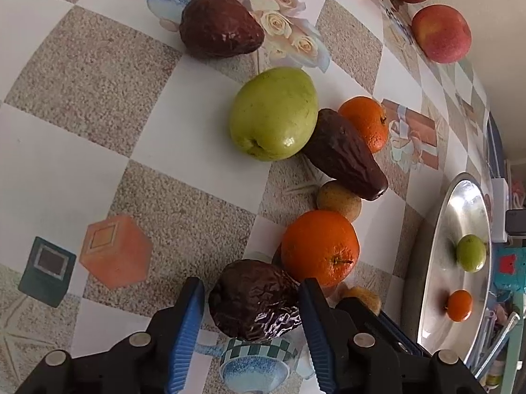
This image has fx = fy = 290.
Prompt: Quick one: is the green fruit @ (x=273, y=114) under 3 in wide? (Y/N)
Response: Y

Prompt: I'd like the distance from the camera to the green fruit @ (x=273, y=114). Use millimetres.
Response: ~111 mm

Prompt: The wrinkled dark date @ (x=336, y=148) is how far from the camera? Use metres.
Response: ~0.134 m

